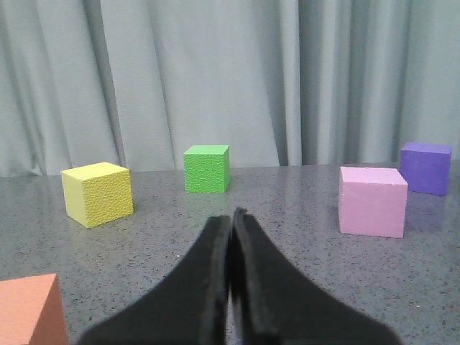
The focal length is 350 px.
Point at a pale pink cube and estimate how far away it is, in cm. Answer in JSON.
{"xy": [372, 193], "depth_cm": 36.7}
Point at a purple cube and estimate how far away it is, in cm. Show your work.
Position in the image: (425, 162)
Edge pixels: (422, 192), (427, 143)
Size in the image = sqrt((427 - 422)**2 + (192 - 143)**2) = 49 px
Actual size ~ 7.1 cm
Distance from the camera = focal length * actual size / size in the image = 350 * 7.1 / 49 = 50.7 cm
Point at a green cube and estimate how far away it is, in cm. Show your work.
Position in the image: (206, 162)
Edge pixels: (207, 145), (207, 192)
Size in the image = 192 - 145 = 47 px
Actual size ~ 7.3 cm
Distance from the camera = focal length * actual size / size in the image = 350 * 7.3 / 47 = 54.4 cm
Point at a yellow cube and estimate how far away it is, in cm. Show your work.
Position in the image: (98, 193)
Edge pixels: (64, 200), (131, 189)
Size in the image = sqrt((131 - 64)**2 + (200 - 189)**2) = 68 px
Actual size ~ 8.4 cm
Distance from the camera = focal length * actual size / size in the image = 350 * 8.4 / 68 = 43.2 cm
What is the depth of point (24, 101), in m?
0.634
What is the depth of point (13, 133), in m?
0.640
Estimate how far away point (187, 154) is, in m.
0.515
